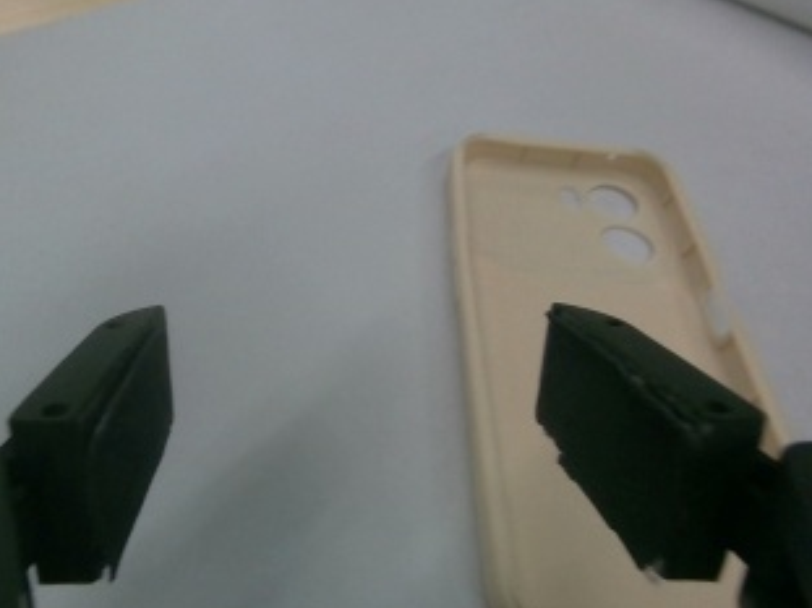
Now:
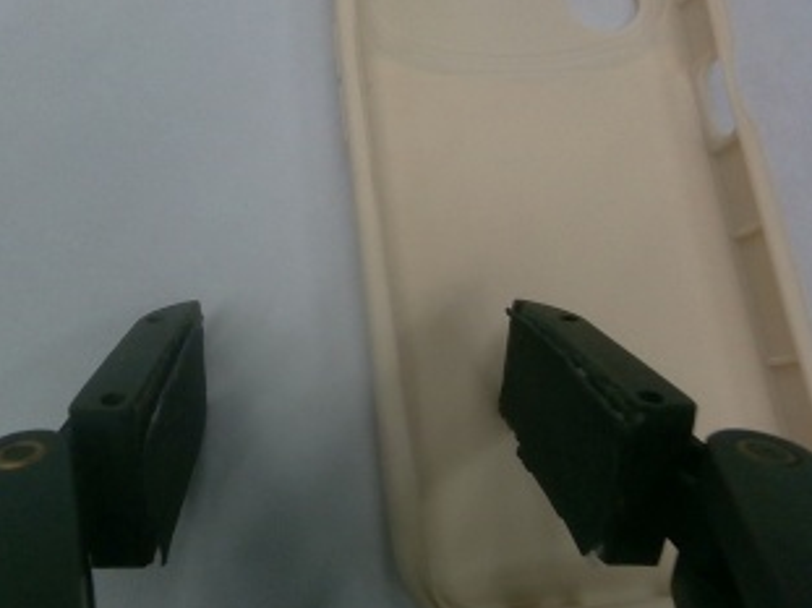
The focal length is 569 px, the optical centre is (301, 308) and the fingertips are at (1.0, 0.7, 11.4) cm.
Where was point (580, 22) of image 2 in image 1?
[614, 255]
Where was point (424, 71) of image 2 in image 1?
[510, 269]
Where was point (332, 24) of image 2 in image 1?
[450, 233]
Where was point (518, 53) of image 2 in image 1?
[573, 267]
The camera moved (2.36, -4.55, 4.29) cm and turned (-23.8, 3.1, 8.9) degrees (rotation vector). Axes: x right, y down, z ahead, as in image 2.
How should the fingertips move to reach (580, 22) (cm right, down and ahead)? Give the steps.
In image 1: (614, 255)
Lens distortion: small
With the camera's turn undone = (614, 255) rotated by (23.8, -3.1, -8.9) degrees = (587, -58)
Parallax in y = -58 − 22 = -80 px
Pixels from centre = -58 − 308 = -366 px
Depth = (focal length × move down − pixels from centre × move ahead) ÷ parallax = (569 × (-4.55) − (-366) × 4.29) ÷ (-80) = (-2588.95 − (-1570.14)) ÷ (-80) = -1018.81 ÷ (-80) = 12.7 cm
Right of the camera = (x − centre x) × depth ÷ focal length = (580 − 301) × 12.7 ÷ 569 = 6.2 cm
Down from the camera = (y − centre y) × depth ÷ focal length = (22 − 308) × 12.7 ÷ 569 = -6.4 cm
From the fingertips = (right, down, depth) − fingertips = (6.2, -6.4, 12.7) − (1.0, 0.7, 11.4) = (5.2, -7.1, 1.3) cm
If I closed now, would that point be between the fingertips? no
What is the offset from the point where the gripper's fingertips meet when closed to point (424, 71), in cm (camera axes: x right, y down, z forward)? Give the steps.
In image 1: (510, 269)
Lens distortion: small
With the camera's turn undone = (510, 269) rotated by (23.8, -3.1, -8.9) degrees = (472, -22)
Parallax in y = -22 − 71 = -93 px
Pixels from centre = -22 − 308 = -330 px
Depth = (focal length × move down − pixels from centre × move ahead) ÷ parallax = (569 × (-4.55) − (-330) × 4.29) ÷ (-93) = (-2588.95 − (-1415.7)) ÷ (-93) = -1173.25 ÷ (-93) = 12.6 cm
Right of the camera = (x − centre x) × depth ÷ focal length = (424 − 301) × 12.6 ÷ 569 = 2.7 cm
Down from the camera = (y − centre y) × depth ÷ focal length = (71 − 308) × 12.6 ÷ 569 = -5.2 cm
From the fingertips = (right, down, depth) − fingertips = (2.7, -5.2, 12.6) − (1.0, 0.7, 11.4) = (1.7, -5.9, 1.2) cm
If I closed now, would that point be between the fingertips? no
